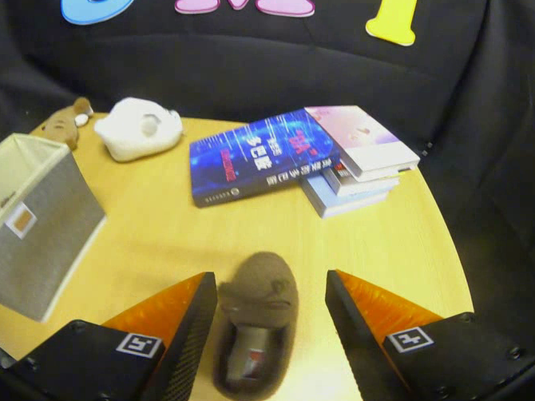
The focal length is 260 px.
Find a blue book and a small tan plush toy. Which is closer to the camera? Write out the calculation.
Blue book: pixel (248, 160), depth ≈ 45.9 cm
Small tan plush toy: pixel (60, 129), depth ≈ 52.3 cm
Depths: 45.9 < 52.3
Closer: blue book
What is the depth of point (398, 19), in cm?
54.5
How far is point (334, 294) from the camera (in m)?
0.121
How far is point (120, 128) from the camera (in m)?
0.456
